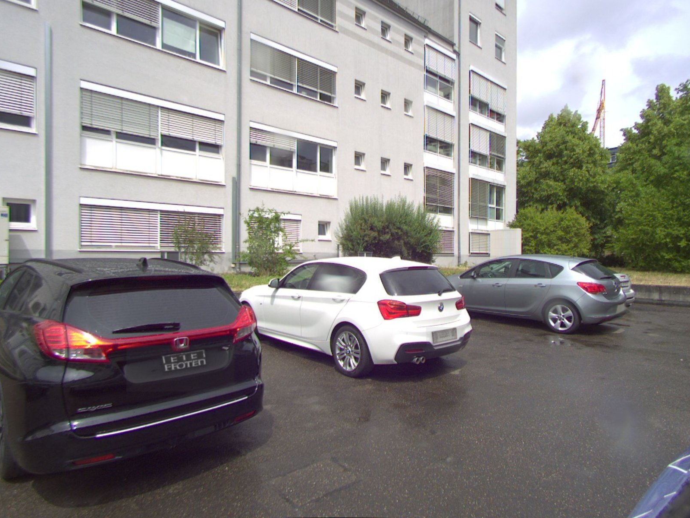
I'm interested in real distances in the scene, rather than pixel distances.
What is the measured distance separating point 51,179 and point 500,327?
1159 cm

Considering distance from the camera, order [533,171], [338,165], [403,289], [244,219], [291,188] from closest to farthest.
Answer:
[403,289], [244,219], [291,188], [338,165], [533,171]

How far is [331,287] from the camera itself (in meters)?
5.80

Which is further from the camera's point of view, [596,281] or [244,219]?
[244,219]

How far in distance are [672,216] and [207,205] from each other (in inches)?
749

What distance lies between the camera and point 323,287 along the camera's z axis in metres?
5.83

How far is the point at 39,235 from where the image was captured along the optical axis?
429 inches

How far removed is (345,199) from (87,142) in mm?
9688

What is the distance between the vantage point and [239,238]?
14816 millimetres

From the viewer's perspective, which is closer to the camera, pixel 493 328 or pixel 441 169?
pixel 493 328

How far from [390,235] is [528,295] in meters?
5.26

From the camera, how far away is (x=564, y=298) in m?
8.66

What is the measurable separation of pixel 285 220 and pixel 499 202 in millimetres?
18848

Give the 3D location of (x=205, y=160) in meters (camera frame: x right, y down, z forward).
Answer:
(-4.65, -3.15, 14.11)

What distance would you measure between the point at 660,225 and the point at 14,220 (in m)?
23.9

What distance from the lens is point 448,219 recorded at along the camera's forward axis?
2359 cm

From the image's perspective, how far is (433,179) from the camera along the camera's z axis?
2252 centimetres

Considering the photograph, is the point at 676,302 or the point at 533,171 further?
the point at 533,171

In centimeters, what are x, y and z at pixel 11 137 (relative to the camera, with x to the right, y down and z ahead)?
(-829, -291, 1049)

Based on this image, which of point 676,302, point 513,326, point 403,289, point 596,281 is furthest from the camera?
point 676,302

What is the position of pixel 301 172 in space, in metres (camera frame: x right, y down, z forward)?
(-1.73, -3.27, 16.84)

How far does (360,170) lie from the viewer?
18827 mm

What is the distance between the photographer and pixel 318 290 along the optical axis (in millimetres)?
5899
